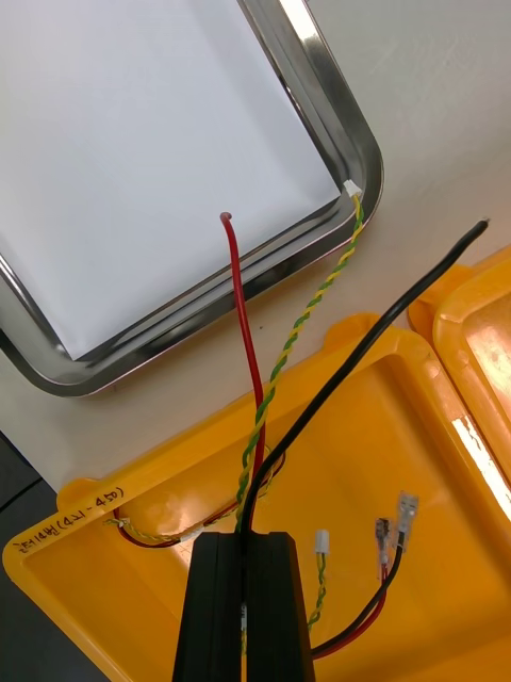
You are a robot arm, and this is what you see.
Query: Distance of pixel [416, 344] from the lens?
Result: 8.5 inches
Query: Does pixel [137, 449] fall at a range of less than 6 inches from the camera?
Result: no
Query: Would you say pixel [143, 451] or pixel [466, 424] is farther from the camera?
Result: pixel [143, 451]
